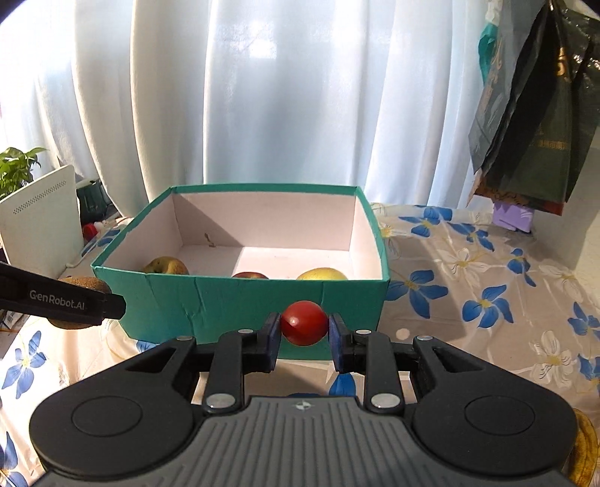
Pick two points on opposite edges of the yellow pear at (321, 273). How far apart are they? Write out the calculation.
True size: about 4.5 cm
Edges: (302, 273), (342, 273)
Size in pixels = 342 - 302 = 40 px
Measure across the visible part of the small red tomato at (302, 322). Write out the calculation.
True size: about 2.3 cm
Edges: (289, 306), (318, 341)
Size in pixels = sqrt((318 - 289)^2 + (341 - 306)^2) = 45 px
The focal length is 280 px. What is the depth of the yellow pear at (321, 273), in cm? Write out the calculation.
Distance from the camera = focal length * true size / size in pixels = 280 * 4.5 / 40 = 31.5 cm
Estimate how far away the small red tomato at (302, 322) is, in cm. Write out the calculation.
Distance from the camera = focal length * true size / size in pixels = 280 * 2.3 / 45 = 14.3 cm
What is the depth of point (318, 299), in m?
0.22
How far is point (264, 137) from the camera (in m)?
0.51
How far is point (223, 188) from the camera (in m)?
0.39
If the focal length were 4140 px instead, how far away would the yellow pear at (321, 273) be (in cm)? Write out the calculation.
Distance from the camera = focal length * true size / size in pixels = 4140 * 4.5 / 40 = 465.8 cm
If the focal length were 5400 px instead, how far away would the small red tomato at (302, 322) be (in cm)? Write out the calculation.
Distance from the camera = focal length * true size / size in pixels = 5400 * 2.3 / 45 = 276.0 cm
